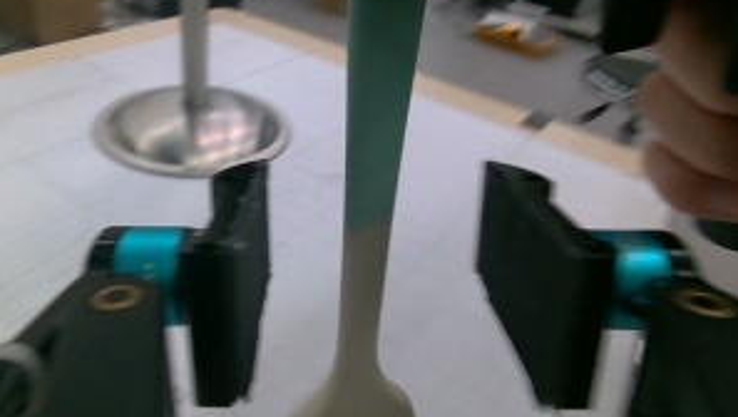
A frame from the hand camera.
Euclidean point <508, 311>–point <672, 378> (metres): 0.04
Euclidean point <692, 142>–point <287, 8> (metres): 2.92
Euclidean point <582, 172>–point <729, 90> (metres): 0.35
